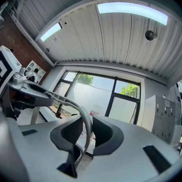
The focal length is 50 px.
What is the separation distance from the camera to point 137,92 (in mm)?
1548

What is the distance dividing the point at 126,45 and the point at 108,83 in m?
1.35

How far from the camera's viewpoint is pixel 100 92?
188.0cm

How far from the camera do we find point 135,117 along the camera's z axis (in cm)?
124.8

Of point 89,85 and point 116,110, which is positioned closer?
point 116,110

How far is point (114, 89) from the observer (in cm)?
176.1

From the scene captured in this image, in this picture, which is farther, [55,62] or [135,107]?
[55,62]

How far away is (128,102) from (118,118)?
0.59 m

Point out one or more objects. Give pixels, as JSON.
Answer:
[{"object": "handle", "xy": [70, 104]}]

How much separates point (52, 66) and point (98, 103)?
354.6 cm

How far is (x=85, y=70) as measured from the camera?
2261 mm

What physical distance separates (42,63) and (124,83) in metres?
4.22

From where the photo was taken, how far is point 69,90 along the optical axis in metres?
2.16

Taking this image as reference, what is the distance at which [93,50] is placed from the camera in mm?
1553

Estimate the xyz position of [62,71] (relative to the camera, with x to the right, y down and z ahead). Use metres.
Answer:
(-1.529, -1.051, 2.588)

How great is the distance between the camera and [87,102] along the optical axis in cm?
183.6

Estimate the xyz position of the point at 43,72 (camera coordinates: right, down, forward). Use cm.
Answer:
(-263.5, -101.9, 229.7)

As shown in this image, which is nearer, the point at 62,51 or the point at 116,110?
the point at 116,110
